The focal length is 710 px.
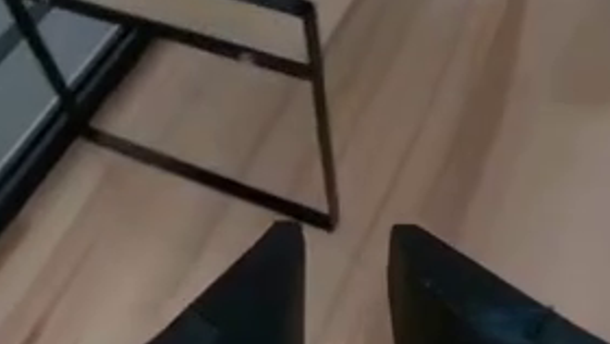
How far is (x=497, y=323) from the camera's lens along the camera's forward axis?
73mm

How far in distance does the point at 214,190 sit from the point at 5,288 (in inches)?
5.70

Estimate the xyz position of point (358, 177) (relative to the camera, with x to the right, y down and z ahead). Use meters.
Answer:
(0.035, 0.003, 0.466)

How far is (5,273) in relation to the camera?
1.473ft

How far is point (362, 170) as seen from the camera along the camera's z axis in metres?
0.47

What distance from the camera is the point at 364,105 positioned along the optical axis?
1.648ft

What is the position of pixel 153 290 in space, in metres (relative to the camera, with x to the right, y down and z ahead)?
(-0.093, 0.072, 0.433)

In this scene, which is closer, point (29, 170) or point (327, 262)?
point (327, 262)

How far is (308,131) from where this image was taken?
0.49m

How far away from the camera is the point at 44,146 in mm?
486

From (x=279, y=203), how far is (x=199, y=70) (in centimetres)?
14.2

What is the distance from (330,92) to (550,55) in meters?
0.16

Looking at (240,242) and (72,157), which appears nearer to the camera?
(240,242)

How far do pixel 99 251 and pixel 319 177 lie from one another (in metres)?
0.15

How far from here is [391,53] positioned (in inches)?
20.80

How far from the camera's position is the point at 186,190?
0.47 meters

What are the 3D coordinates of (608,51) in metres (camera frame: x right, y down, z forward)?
(0.219, -0.088, 0.509)

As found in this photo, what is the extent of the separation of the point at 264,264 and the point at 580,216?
387 mm

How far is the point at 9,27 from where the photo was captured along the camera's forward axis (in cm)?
190.1

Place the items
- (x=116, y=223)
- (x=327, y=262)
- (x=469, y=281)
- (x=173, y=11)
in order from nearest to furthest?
(x=469, y=281)
(x=173, y=11)
(x=327, y=262)
(x=116, y=223)

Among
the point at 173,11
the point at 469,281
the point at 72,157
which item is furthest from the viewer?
the point at 72,157

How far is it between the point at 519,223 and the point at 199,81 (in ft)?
0.83

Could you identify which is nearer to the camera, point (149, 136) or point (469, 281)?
point (469, 281)
